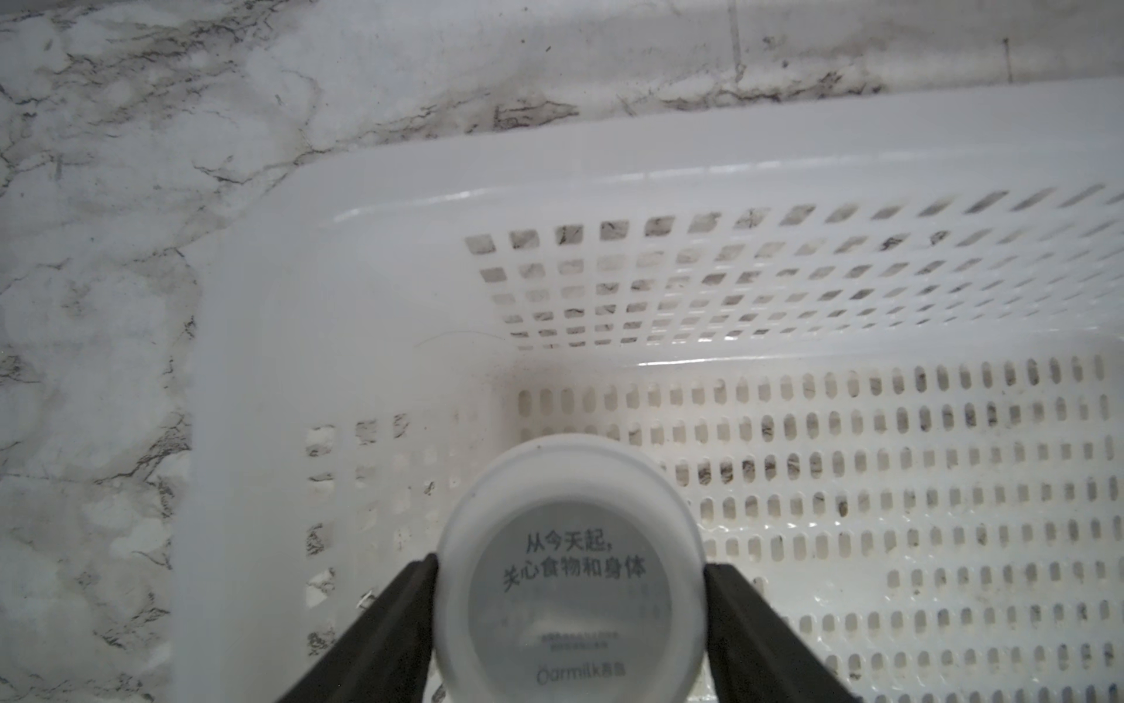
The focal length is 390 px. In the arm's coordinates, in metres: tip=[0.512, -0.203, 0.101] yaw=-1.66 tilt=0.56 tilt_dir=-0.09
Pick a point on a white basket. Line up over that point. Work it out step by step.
White basket: at (805, 296)
Going straight down, the gripper lands at: (568, 499)
Error right in the image: about 0.077 m
Error up in the image: about 0.071 m
Image right, in the arm's axes = (cos(yaw), sin(yaw)) = (cos(-1.66), sin(-1.66)) = (-0.089, -0.996)
Image up, in the arm's axes = (-sin(yaw), cos(yaw)) = (0.996, -0.089)
Move = error right * image right + error up * image up = 0.077 * (-0.089, -0.996) + 0.071 * (0.996, -0.089) = (0.064, -0.083) m
Target = tip + move = (0.512, -0.203) + (0.064, -0.083) = (0.576, -0.286) m
Length of the move = sqrt(0.064^2 + (-0.083)^2) = 0.105 m
Lined up before the move (within 0.02 m)? 0.105 >= 0.02, so no
